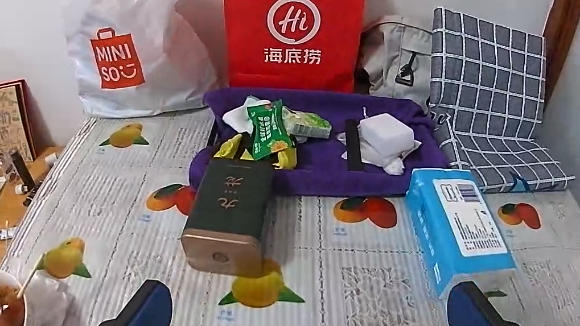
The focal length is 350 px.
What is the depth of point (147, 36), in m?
0.429
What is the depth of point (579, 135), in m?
0.612
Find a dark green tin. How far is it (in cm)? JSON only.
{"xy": [230, 218], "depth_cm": 34.1}
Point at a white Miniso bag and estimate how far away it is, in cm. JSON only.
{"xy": [128, 31], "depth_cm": 41.6}
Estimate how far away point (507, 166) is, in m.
0.507
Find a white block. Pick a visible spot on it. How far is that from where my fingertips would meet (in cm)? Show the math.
Where the fingertips would meet: pixel (309, 277), depth ≈ 13.1 cm
White block: pixel (387, 130), depth ≈ 48.7 cm
Ahead = object depth − fingertip depth = 48.7 − 13.1 = 35.6 cm
Right of the fingertips ≈ 11.1 cm
Down from the fingertips ≈ -11.5 cm
Total distance = √(ahead² + right² + down²) = √(35.6² + 11.1² + (-11.5)²) = 39.0 cm
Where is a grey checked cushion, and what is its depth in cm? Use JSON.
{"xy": [492, 87], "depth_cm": 54.4}
